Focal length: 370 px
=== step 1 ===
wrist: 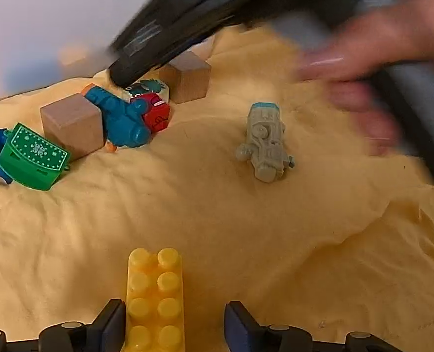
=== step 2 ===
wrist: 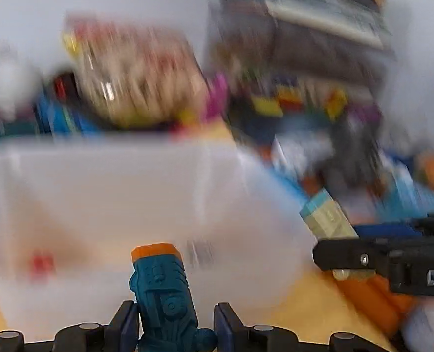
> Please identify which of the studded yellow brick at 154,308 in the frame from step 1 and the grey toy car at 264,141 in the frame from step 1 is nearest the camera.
The studded yellow brick.
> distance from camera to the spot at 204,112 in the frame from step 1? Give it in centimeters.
~26.7 cm.
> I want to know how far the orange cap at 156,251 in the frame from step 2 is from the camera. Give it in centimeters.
~15.0 cm.
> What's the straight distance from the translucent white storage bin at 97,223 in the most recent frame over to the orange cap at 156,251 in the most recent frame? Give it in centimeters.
~24.4 cm.
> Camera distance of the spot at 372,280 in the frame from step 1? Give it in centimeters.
~18.1 cm.
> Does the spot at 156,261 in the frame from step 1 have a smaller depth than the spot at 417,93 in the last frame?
Yes.
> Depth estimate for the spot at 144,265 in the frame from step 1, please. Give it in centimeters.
~14.5 cm.
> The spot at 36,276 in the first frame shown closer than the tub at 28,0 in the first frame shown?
Yes.
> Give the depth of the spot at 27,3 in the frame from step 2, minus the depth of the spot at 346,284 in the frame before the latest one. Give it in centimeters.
37.1 cm.
